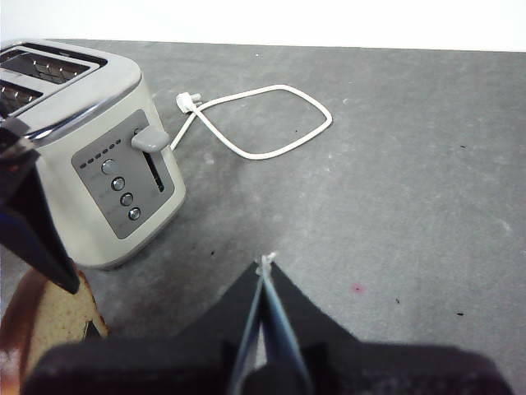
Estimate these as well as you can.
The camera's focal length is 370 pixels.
To make 'the toaster seen at column 108, row 172 is ___ the camera than the bread seen at column 44, row 317' true, which would you put in the blank, farther from or closer to? Answer in JSON. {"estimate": "farther from"}
With col = int(2 * x / width), which index would the toaster seen at column 108, row 172 get, column 0 or column 1? Answer in JSON. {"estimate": "column 0"}
Sideways bump of the toaster seen at column 108, row 172 with the gripper: leading edge is right or left, camera view? Answer in JSON. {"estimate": "left"}
